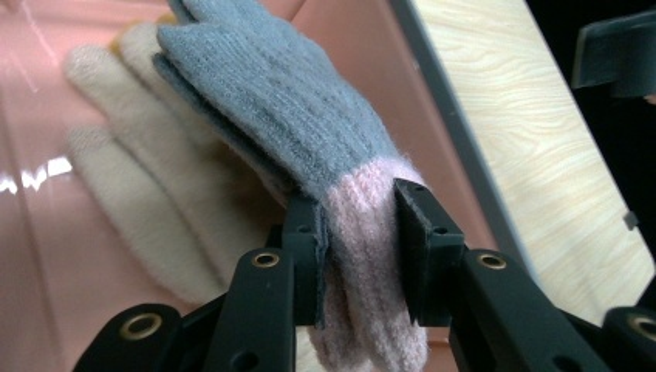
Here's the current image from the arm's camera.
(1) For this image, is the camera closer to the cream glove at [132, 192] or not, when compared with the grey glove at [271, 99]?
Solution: No.
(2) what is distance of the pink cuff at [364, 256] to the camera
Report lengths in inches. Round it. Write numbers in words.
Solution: Three inches.
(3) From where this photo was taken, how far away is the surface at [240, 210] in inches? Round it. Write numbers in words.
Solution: Six inches.
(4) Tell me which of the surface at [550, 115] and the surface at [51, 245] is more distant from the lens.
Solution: The surface at [550, 115].
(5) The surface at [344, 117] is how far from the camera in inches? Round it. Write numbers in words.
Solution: Four inches.
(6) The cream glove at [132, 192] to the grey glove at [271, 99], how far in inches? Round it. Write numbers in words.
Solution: Four inches.
